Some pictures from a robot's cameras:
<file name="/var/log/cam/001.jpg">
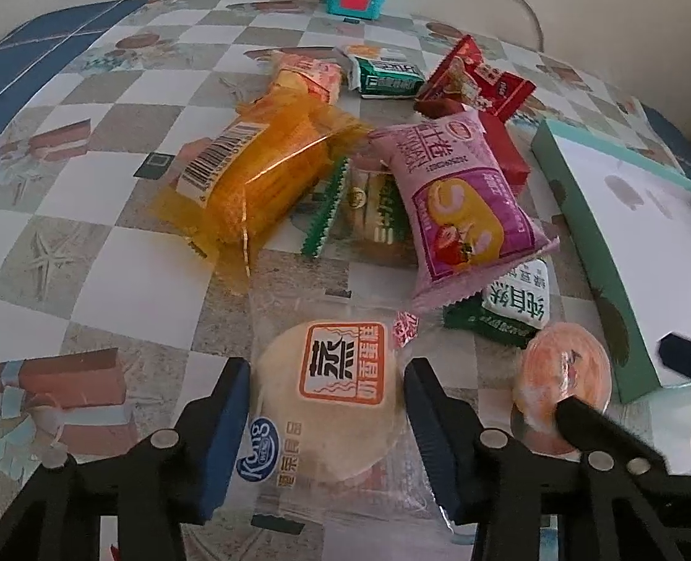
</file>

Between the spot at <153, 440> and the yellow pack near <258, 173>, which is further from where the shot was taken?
The yellow pack near <258, 173>

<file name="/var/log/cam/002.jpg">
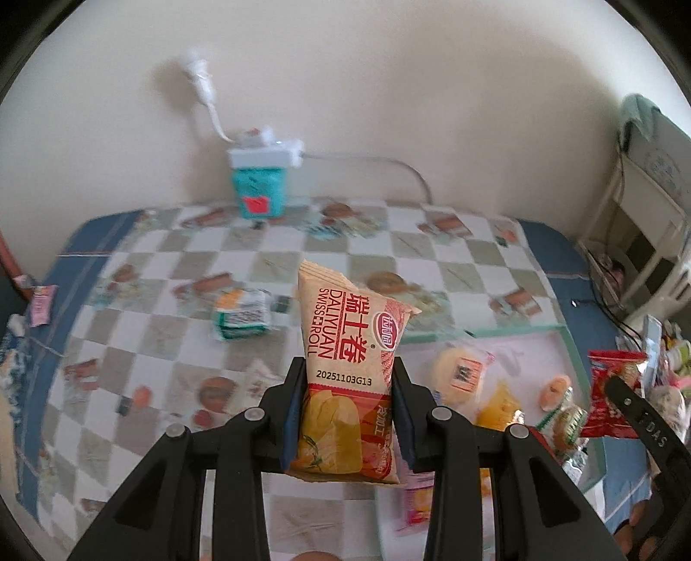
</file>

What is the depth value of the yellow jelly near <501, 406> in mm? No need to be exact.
196 mm

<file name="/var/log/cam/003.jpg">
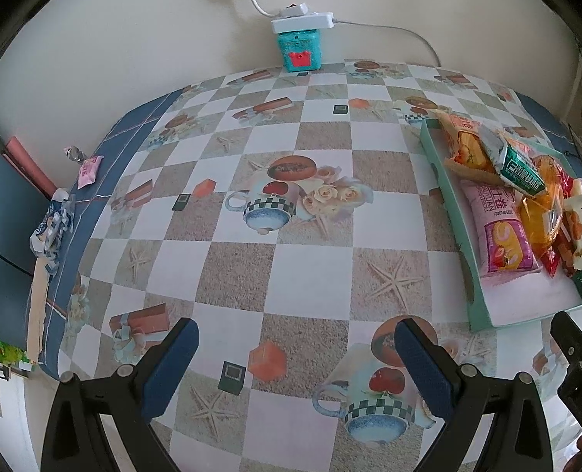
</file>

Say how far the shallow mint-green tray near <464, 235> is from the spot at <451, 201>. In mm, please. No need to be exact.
37 mm

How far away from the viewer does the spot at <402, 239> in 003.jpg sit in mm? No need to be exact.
189 mm

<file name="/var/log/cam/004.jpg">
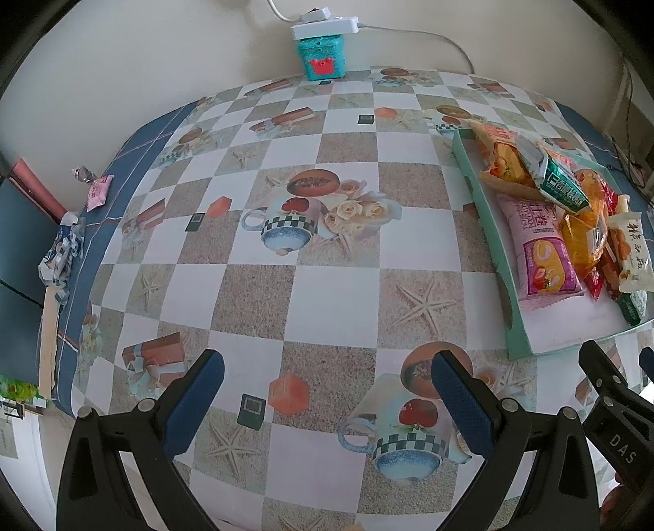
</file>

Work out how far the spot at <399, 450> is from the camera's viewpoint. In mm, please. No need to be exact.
134 mm

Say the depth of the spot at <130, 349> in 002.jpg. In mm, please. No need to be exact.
259 mm

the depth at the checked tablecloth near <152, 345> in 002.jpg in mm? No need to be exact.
267 mm

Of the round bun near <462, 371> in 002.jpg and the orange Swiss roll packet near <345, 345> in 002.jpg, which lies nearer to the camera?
The orange Swiss roll packet

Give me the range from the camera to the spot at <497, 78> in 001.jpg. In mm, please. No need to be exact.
238 mm

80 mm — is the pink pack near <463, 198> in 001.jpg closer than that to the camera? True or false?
False

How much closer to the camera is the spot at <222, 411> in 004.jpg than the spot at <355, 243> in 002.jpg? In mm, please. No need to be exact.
231 mm

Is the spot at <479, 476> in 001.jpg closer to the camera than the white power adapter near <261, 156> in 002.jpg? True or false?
True

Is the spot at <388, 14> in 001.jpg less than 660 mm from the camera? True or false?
True

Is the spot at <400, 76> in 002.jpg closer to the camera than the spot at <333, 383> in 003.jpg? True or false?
False

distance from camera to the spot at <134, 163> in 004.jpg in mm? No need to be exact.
370 mm

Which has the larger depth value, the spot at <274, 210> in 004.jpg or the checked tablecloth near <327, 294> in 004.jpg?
The spot at <274, 210> in 004.jpg

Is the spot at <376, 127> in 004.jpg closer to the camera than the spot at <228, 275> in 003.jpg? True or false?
False

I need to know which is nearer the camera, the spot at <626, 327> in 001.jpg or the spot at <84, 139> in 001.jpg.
The spot at <626, 327> in 001.jpg

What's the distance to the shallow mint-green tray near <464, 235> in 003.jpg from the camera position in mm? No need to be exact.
153 mm

